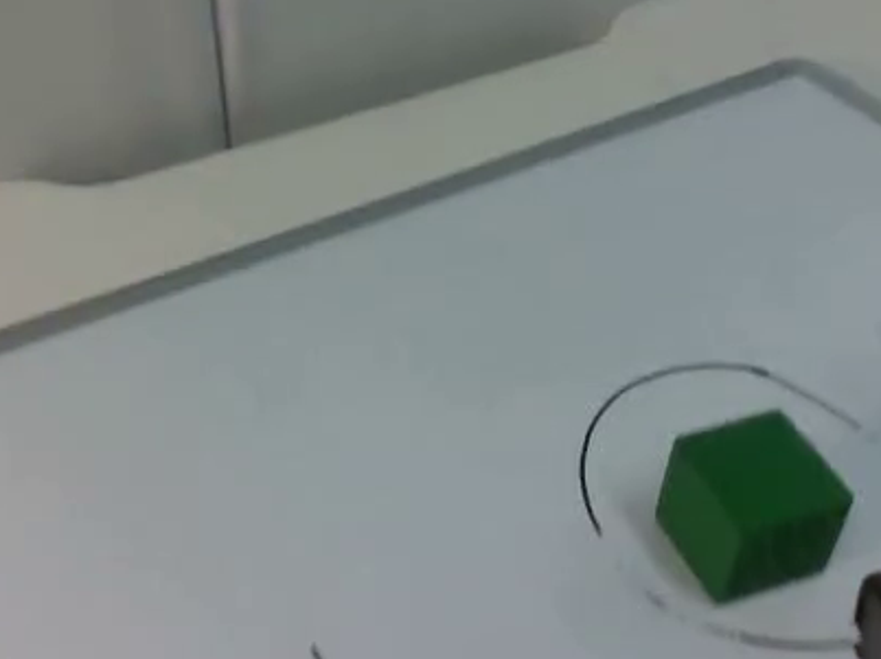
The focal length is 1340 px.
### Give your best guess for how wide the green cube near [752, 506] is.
roughly 71 millimeters

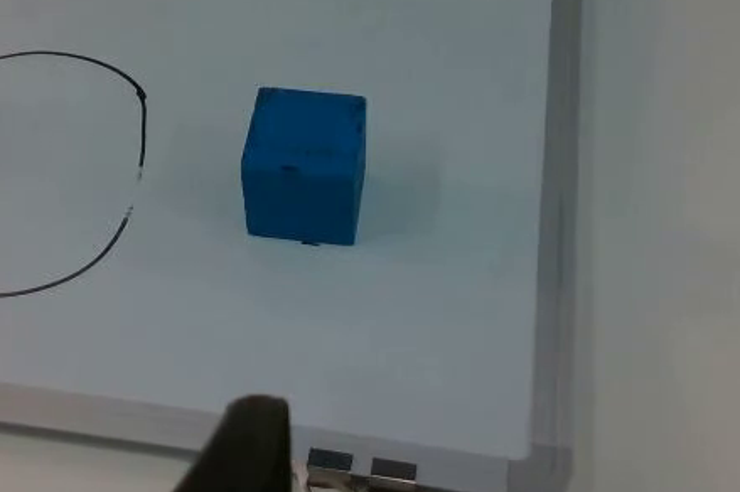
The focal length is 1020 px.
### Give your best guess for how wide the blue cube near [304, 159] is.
roughly 51 millimeters

